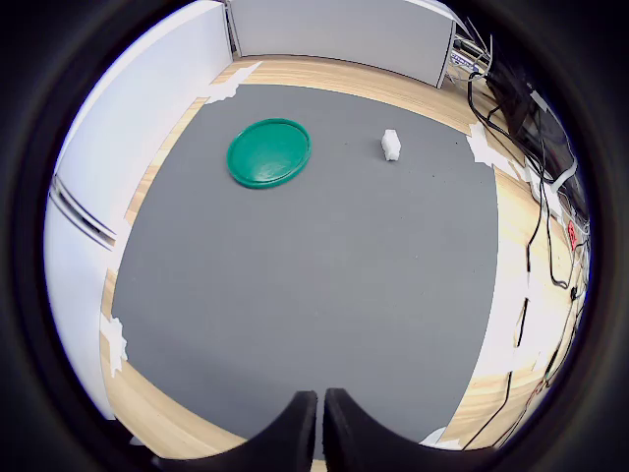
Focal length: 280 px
(1) From where this photo was taken, how far away is the point at (422, 312)?
[A] 2.5 cm [B] 21.1 cm [C] 5.1 cm [D] 10.3 cm
Solution: B
(2) Which is farther out, the point at (214, 359) or the point at (373, 179)?
[A] the point at (373, 179) [B] the point at (214, 359)
Solution: A
(3) does the point at (473, 235) sit further than 45 cm away from the lens
[A] No [B] Yes
Solution: A
(4) how far is it the point at (214, 359) to the point at (222, 434)
[A] 8.9 cm [B] 6.3 cm [C] 3.2 cm [D] 4.5 cm
Solution: A
(5) So how far away from us is the point at (141, 210) in this picture?
[A] 17.2 cm [B] 25.4 cm
Solution: B
(6) What distance separates the point at (222, 434) from the camera?
[A] 36.4 cm [B] 17.7 cm
Solution: B
(7) how far away is the point at (260, 212) from the camera in this shot
[A] 48.8 cm [B] 24.4 cm [C] 97.6 cm
Solution: B
